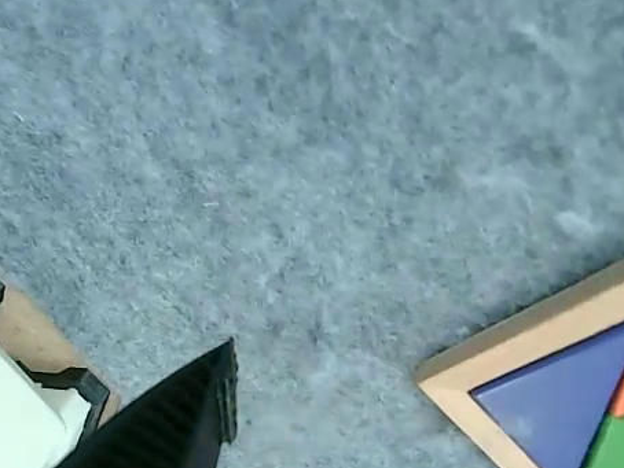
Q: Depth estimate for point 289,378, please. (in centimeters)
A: Maybe 19.3 cm.
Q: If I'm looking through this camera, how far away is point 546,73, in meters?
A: That's 0.136 m.
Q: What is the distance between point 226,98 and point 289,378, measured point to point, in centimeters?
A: That's roughly 8.9 cm.
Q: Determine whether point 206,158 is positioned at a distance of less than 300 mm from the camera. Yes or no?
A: yes
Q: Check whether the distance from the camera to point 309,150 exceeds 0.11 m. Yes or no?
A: yes
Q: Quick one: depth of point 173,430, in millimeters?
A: About 100 mm from the camera.
